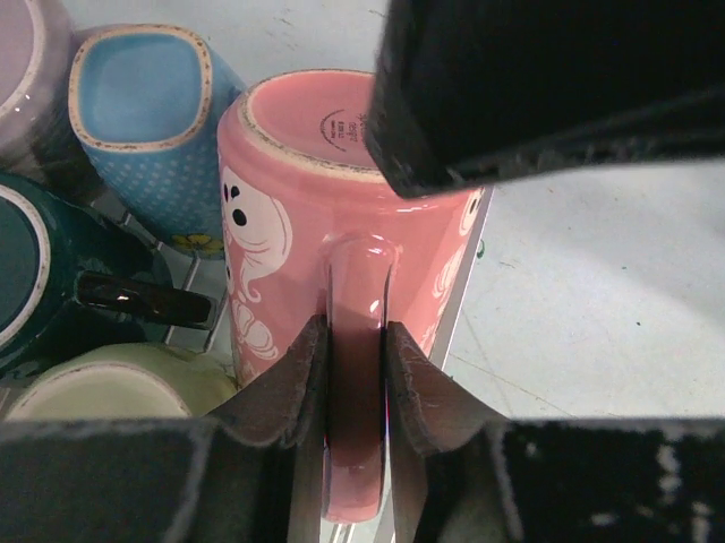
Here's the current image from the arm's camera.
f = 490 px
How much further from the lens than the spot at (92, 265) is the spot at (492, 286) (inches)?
4.5
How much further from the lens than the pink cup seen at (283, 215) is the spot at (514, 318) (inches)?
6.8
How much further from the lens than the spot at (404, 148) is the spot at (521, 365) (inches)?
9.1
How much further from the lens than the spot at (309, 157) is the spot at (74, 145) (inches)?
3.7
